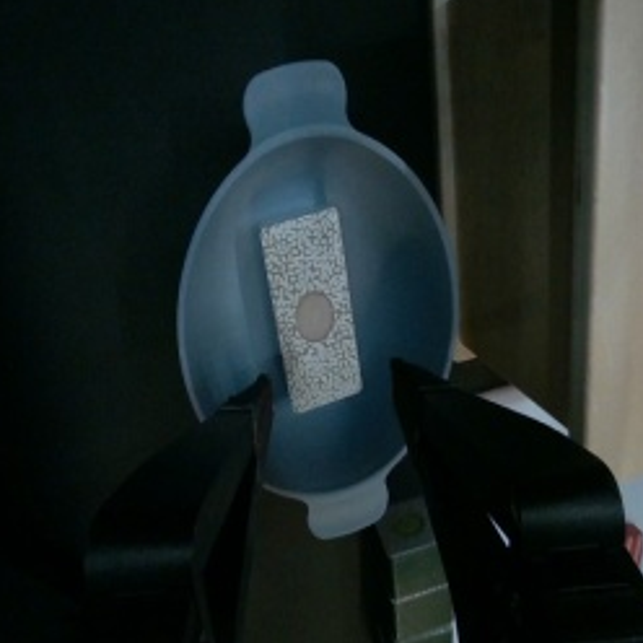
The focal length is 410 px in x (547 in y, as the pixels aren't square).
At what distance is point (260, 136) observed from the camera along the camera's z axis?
0.510 ft

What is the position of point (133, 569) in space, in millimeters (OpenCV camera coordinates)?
(-32, 32, 69)

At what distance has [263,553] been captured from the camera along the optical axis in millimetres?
246

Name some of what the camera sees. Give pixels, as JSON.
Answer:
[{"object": "blue-grey bowl", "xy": [382, 224]}, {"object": "rice", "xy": [312, 312]}]

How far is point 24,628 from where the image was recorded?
0.20 m

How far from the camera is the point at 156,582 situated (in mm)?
69

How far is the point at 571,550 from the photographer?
0.233ft

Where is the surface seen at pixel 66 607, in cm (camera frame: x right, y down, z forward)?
(-12.9, 10.9, 20.4)

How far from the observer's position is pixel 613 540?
7.1cm

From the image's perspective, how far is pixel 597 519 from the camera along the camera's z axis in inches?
2.80

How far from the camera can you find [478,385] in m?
0.24
